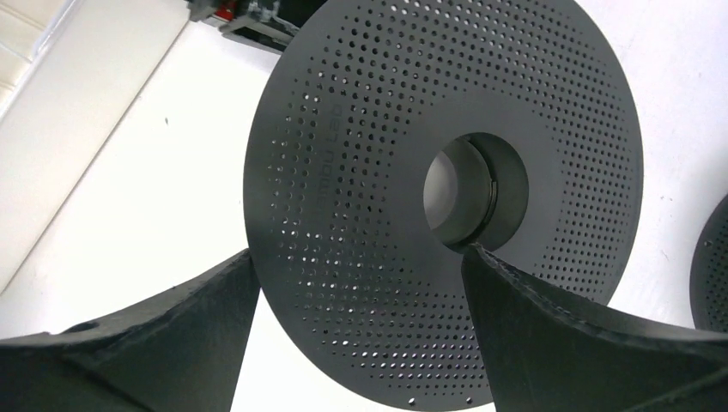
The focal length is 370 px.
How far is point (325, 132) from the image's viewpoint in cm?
12.9

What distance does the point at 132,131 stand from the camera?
0.963 feet

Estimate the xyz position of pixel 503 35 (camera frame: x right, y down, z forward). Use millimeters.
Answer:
(57, -68, 146)

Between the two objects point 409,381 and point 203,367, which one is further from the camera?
point 409,381

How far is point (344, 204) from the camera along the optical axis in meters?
0.134

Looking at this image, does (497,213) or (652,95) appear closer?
(497,213)

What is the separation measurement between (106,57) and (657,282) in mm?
402

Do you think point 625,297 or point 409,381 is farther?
point 625,297

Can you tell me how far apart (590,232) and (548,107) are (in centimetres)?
6.2

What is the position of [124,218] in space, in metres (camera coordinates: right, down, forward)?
(-0.187, 0.011, 0.292)

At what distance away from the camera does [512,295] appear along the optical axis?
0.099 meters

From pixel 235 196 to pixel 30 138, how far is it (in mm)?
131

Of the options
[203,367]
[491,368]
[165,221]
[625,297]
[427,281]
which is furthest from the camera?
[165,221]

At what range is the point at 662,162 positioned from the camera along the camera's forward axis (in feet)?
0.812

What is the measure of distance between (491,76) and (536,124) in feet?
0.096

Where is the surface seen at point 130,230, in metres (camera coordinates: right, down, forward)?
(-0.182, 0.020, 0.291)

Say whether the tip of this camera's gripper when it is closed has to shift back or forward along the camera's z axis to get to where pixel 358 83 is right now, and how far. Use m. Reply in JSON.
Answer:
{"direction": "back", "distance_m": 0.019}

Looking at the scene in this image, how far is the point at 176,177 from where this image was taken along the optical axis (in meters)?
0.288

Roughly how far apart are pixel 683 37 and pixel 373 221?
10.73 inches

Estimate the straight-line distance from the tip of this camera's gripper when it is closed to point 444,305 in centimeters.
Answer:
4.3

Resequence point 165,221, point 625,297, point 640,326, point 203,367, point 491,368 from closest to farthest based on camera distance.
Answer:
point 640,326 → point 203,367 → point 491,368 → point 625,297 → point 165,221

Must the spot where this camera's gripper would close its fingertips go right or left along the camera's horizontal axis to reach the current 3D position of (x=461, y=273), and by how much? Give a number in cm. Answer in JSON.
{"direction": "right", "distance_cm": 4.3}

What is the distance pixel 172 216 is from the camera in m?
0.287

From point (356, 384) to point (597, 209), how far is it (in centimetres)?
13.5

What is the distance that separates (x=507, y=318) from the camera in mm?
103

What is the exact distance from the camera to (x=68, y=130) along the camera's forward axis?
25.8 centimetres

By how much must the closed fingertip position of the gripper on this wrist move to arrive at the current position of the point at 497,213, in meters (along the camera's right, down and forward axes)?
(0.064, -0.014, 0.017)
